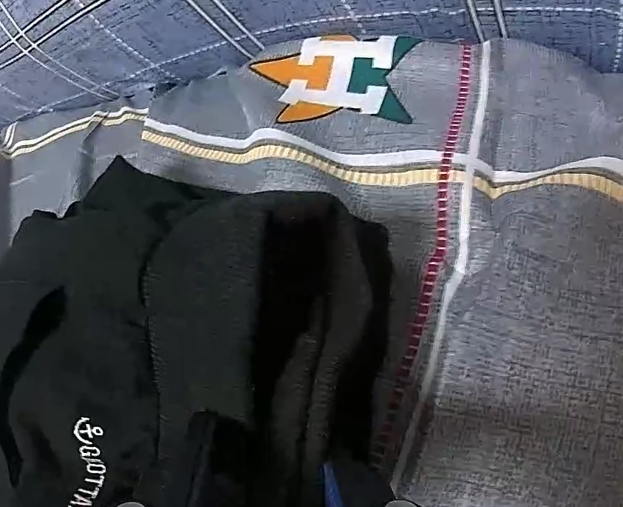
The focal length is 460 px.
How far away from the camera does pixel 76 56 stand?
0.990 feet

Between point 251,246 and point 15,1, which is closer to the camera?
point 251,246

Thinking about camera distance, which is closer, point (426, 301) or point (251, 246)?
point (251, 246)

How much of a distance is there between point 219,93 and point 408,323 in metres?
0.193

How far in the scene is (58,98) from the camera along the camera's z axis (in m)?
0.351

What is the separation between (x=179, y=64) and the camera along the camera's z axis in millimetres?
299

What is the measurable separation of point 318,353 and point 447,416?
0.064 metres

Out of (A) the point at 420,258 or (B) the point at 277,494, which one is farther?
(A) the point at 420,258

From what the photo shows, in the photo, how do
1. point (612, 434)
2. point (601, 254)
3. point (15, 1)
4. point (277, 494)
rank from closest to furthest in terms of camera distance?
1. point (277, 494)
2. point (612, 434)
3. point (601, 254)
4. point (15, 1)

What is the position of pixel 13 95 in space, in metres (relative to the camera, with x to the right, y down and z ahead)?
(-0.277, -0.161, 0.351)

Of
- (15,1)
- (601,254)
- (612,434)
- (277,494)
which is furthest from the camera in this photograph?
(15,1)

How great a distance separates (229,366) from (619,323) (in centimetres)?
13.9

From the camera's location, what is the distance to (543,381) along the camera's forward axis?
0.143 m

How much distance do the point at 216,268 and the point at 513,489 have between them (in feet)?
0.406

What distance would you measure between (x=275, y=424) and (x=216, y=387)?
1.8 centimetres

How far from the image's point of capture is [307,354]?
12.0 centimetres

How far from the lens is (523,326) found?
15.3 cm

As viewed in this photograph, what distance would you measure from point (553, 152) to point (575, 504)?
0.142 metres

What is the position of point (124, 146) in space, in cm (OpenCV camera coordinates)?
(-12.7, -7.7, 29.2)

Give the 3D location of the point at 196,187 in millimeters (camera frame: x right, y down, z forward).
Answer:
(-58, -34, 227)

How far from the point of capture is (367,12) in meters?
0.235

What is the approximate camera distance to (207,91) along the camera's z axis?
11.25 inches

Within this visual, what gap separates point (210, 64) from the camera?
29.4 centimetres
